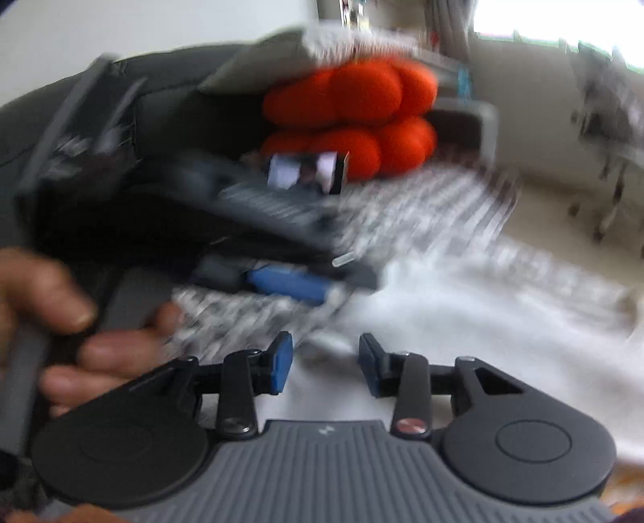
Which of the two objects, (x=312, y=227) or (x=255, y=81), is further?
(x=255, y=81)

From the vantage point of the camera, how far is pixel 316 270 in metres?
0.142

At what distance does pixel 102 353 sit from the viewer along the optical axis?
0.087 metres

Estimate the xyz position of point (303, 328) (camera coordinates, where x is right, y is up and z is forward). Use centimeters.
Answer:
(-1.4, -4.2, 20.5)

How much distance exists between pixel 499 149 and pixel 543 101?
51.1 cm

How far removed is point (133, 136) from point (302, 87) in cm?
40.1

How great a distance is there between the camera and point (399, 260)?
24.0 cm

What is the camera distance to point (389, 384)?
93 mm

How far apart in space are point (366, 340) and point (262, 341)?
9.8cm

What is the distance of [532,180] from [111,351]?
7.434 feet

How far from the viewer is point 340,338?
170 millimetres

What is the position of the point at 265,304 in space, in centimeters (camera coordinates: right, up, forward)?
(-4.6, -3.0, 23.6)

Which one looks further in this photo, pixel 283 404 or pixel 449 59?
pixel 449 59

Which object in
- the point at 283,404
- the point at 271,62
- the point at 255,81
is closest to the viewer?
the point at 283,404

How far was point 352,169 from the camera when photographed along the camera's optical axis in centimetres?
48.0

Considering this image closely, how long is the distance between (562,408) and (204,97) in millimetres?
802

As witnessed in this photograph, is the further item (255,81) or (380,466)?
(255,81)

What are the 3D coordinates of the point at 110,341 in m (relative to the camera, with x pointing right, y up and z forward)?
(-0.083, -0.029, 0.093)

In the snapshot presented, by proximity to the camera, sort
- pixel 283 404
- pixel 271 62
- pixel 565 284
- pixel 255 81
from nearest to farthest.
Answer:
pixel 283 404
pixel 565 284
pixel 271 62
pixel 255 81

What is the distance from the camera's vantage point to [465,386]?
0.235ft

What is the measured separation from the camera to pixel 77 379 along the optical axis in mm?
80

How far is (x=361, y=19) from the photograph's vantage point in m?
1.061

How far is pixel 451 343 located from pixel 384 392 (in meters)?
0.095
